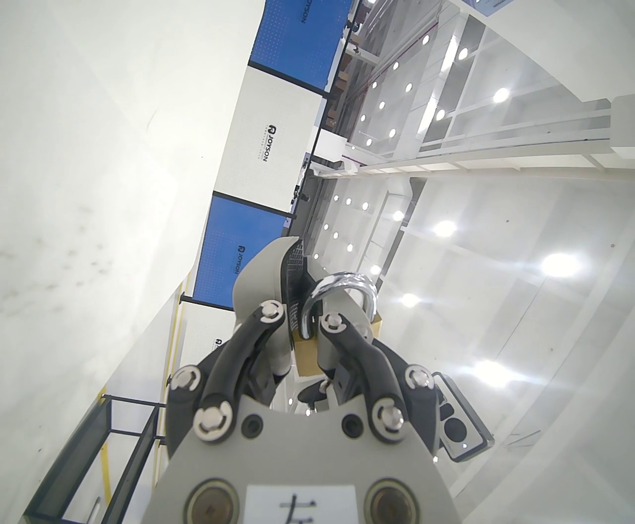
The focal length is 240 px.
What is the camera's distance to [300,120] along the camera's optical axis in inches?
98.43

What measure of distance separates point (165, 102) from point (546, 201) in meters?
8.017

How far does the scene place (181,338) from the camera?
360.5cm

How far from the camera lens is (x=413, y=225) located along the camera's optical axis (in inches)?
338.29

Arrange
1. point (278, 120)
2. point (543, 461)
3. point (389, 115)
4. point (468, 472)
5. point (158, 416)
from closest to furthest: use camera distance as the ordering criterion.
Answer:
point (158, 416)
point (278, 120)
point (543, 461)
point (468, 472)
point (389, 115)

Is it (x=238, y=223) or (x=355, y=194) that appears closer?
(x=238, y=223)

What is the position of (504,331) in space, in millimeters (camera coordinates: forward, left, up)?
(6036, -5171, -1818)

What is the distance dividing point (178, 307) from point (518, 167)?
26.335ft

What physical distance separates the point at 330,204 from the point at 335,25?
9.346m

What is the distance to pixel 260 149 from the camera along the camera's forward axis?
102.11 inches

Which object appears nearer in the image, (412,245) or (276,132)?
(276,132)

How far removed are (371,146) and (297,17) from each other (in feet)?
28.378

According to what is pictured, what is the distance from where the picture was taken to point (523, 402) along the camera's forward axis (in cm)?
546.4

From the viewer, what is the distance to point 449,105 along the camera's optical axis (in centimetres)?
785.9

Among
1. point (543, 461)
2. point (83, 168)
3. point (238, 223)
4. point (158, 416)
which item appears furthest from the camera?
point (543, 461)

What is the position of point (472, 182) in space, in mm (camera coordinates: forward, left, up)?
(7084, -5021, 2439)

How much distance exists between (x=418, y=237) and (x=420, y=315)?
2721mm

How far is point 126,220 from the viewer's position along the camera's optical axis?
206 mm

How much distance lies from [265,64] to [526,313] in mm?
7545

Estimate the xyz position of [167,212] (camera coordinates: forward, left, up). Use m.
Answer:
(0.301, 0.181, 0.065)

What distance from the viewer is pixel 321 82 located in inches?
92.95

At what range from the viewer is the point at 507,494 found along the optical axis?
524.8cm

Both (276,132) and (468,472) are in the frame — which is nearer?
(276,132)
